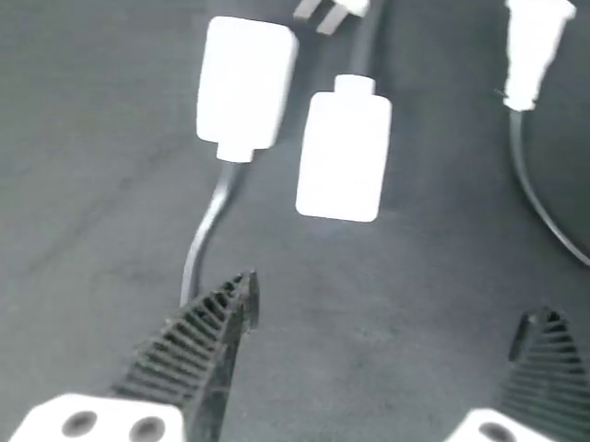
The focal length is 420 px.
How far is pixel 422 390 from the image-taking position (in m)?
0.20

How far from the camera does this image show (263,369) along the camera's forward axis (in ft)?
0.70

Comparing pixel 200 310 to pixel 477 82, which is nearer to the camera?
pixel 200 310

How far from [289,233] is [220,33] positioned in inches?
3.53

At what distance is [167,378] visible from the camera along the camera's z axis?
87mm

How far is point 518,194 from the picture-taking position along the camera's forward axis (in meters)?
0.17

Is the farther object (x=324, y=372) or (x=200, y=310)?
(x=324, y=372)

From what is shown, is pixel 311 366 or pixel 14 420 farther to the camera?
pixel 14 420

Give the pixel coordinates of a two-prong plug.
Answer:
(332, 12)

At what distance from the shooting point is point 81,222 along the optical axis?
0.705 ft

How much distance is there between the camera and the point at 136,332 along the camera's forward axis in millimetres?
225

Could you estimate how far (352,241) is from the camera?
0.610 feet

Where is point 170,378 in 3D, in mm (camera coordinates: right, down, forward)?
(-25, 34, 87)

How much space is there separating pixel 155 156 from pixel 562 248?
0.18 m

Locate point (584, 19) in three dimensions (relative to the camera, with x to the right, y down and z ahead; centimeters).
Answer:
(10.4, -6.9, 14.7)

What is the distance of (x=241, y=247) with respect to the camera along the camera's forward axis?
0.20 m

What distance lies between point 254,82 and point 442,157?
83 mm

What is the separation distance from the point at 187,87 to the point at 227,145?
0.03 meters
